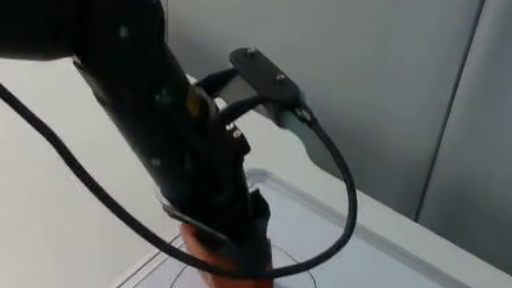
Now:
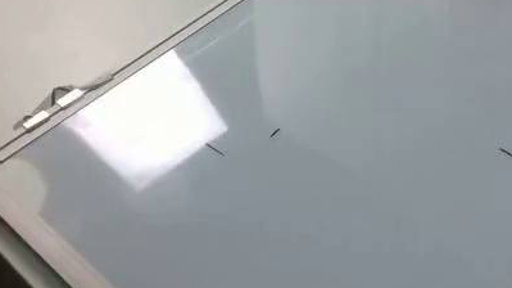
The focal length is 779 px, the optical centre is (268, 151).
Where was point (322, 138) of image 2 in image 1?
out of view
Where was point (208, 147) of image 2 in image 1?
out of view
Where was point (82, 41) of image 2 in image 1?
out of view
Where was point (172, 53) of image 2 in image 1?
out of view
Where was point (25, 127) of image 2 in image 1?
out of view
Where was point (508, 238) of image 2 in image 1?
out of view
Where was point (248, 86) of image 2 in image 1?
out of view
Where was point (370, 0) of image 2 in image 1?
out of view
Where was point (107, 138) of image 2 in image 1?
out of view
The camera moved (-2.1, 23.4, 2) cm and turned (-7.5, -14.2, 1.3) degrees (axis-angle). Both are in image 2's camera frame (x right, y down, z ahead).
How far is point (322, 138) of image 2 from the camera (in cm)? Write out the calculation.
Match in image 1: out of view, so can't triangulate
Depth by eye ≈ 52.1 cm
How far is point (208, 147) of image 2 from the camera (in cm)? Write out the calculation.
Match in image 1: out of view, so can't triangulate
Depth by eye ≈ 52.5 cm
